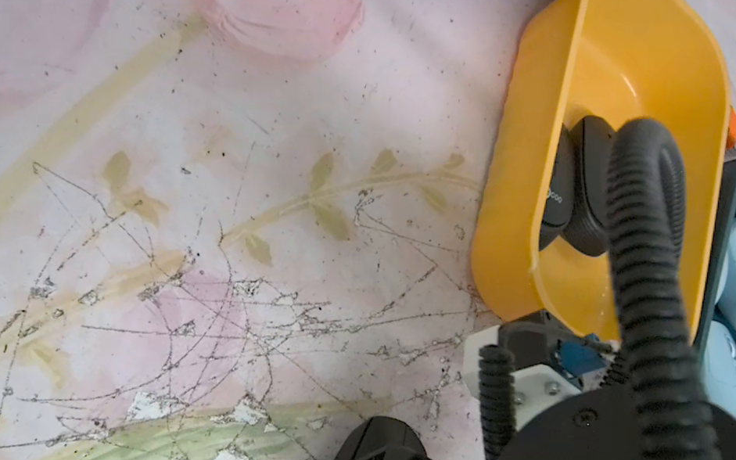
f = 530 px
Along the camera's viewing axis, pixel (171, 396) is 25.1cm out.
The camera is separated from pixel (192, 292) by 26.4cm.
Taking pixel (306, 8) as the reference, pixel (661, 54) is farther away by 11.3cm.
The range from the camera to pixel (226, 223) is 27.9cm.
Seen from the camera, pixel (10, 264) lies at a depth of 22.3cm.
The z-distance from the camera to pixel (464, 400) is 34.6cm.
